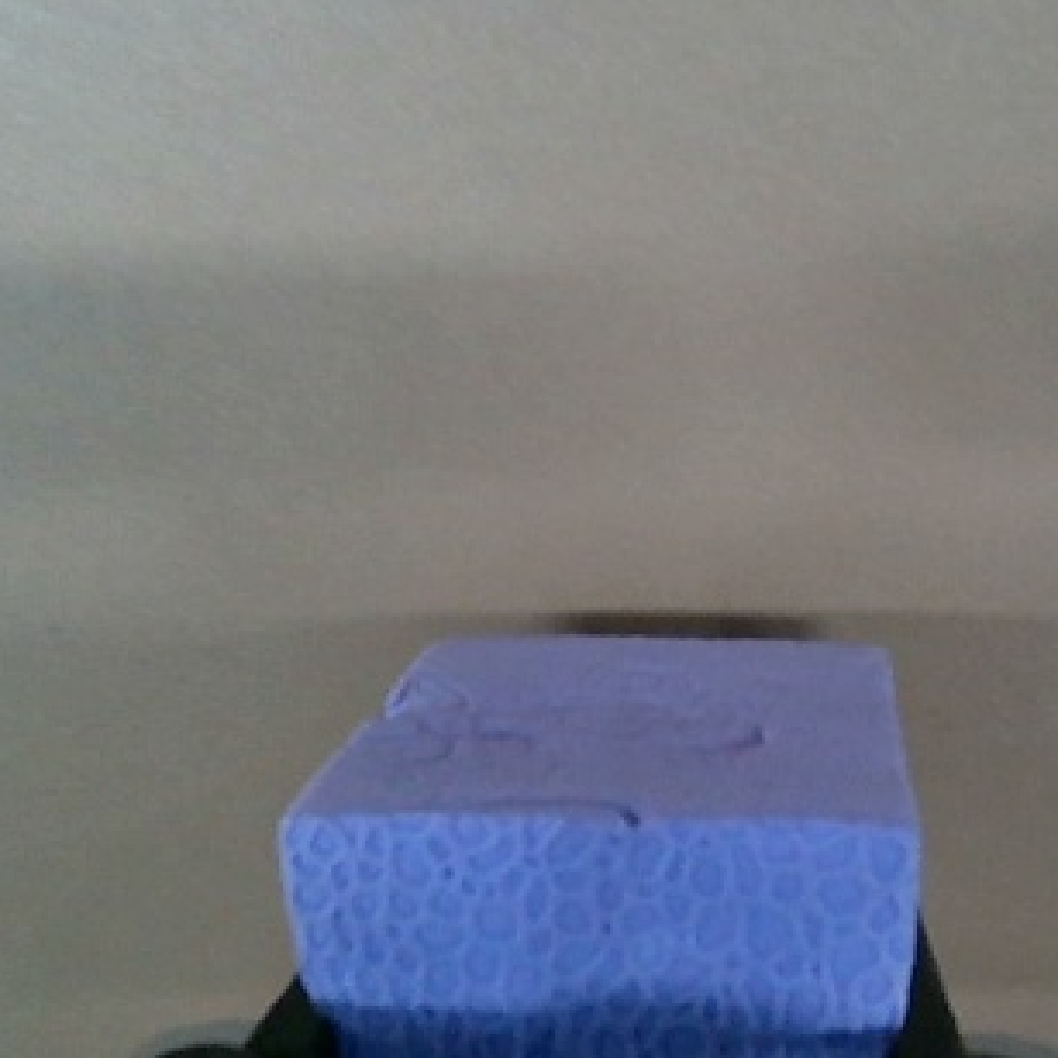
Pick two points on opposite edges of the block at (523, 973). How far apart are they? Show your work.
Real span ≈ 5.5 cm
Edges: (301, 973), (908, 973)
Span in pixels = 908 - 301 = 607 px
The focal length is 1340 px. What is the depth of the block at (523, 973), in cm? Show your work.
Distance = focal length * real span / span in pixels = 1340 * 5.5 / 607 = 12.1 cm
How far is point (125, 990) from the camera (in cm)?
21.5
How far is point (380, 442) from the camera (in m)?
0.185
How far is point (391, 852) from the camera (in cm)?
11.7
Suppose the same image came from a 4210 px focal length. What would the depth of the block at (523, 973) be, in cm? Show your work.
Distance = focal length * real span / span in pixels = 4210 * 5.5 / 607 = 38.1 cm
